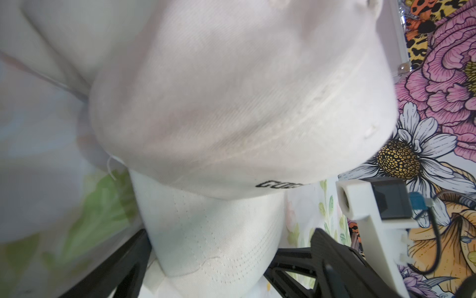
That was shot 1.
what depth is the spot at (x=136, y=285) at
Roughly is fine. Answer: approximately 3 inches
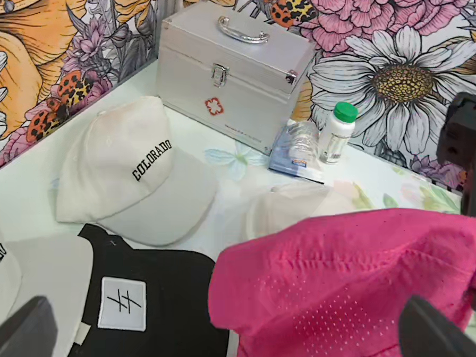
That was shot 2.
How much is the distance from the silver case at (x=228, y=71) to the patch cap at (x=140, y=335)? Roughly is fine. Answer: approximately 15 inches
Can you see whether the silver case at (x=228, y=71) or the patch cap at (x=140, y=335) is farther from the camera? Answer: the silver case
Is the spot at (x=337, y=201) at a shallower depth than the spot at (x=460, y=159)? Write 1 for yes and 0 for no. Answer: 0
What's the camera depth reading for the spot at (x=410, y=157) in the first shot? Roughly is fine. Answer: approximately 17 inches
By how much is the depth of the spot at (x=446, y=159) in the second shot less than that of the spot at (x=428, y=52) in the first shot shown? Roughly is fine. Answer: 4 inches
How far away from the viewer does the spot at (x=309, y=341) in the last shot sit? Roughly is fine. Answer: approximately 8 inches
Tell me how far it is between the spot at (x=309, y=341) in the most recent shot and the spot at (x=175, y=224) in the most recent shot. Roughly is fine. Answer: approximately 13 inches
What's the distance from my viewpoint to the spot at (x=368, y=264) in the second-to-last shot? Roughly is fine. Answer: approximately 6 inches
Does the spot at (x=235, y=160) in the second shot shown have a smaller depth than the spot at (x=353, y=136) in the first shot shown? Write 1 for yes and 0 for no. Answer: 0
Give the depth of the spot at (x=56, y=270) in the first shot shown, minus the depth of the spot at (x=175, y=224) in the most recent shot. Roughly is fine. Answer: -17 inches
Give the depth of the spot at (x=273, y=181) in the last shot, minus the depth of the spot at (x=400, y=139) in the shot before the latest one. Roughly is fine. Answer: 8 inches
